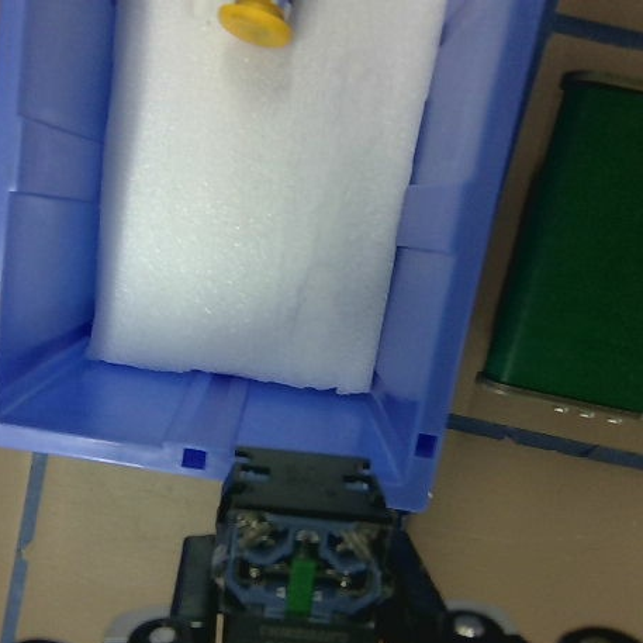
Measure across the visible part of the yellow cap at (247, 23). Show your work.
Actual span ≈ 3.4 cm
Edges: (221, 23), (286, 23)
Span in the image = 286 − 221 = 65 px
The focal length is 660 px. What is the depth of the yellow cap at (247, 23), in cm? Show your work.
Depth = focal length × actual span / span in the image = 660 × 3.4 / 65 = 34.5 cm
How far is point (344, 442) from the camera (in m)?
0.317
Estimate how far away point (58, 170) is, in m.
0.316
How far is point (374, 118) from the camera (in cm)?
34.4
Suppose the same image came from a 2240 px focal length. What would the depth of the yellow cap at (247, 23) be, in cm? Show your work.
Depth = focal length × actual span / span in the image = 2240 × 3.4 / 65 = 117.2 cm
